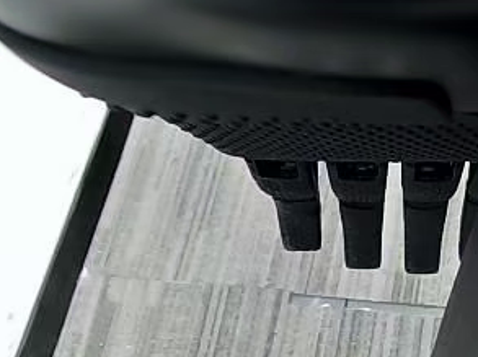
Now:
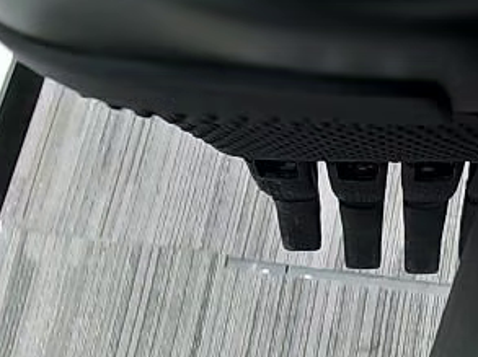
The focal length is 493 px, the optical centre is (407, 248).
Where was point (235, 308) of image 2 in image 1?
[299, 341]
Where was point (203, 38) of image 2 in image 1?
on the gripper
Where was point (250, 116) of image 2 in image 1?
on the gripper
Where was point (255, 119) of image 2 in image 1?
on the gripper
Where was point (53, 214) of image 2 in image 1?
[132, 259]
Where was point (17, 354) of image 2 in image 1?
out of view
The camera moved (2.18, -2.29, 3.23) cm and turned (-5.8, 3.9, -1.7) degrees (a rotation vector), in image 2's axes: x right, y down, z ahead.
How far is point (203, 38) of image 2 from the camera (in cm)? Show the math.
In image 1: it moves with the camera, so can't triangulate
Estimated depth: about 5.1 cm
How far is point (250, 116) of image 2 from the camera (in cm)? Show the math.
In image 1: it moves with the camera, so can't triangulate
Estimated depth: about 7.0 cm
